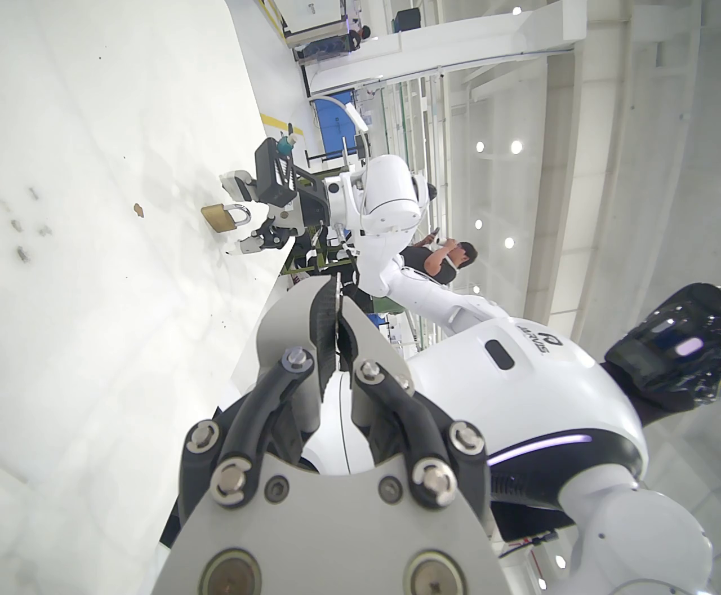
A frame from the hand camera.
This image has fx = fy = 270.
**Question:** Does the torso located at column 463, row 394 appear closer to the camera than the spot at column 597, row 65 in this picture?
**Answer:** Yes.

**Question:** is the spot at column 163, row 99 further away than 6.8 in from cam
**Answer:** Yes.

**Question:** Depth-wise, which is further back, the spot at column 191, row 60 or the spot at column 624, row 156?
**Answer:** The spot at column 624, row 156.

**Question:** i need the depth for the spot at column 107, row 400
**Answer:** 8 in.

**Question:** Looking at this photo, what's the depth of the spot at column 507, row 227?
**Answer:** 179 in.

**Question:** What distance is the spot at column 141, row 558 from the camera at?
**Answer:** 8 in.

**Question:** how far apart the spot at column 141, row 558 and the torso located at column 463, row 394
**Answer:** 16 in.

